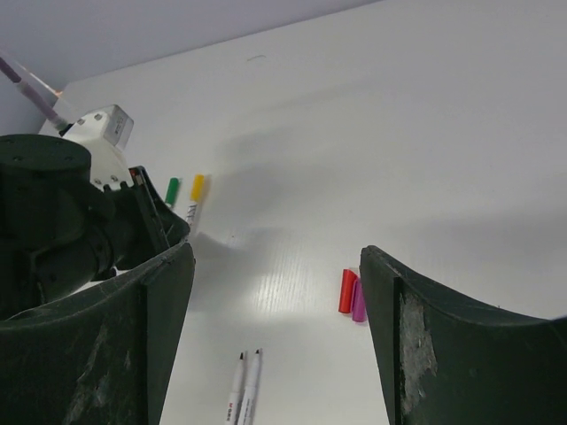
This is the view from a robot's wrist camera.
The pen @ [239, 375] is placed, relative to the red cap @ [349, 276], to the left in this shot.
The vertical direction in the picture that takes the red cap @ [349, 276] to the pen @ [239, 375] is down.
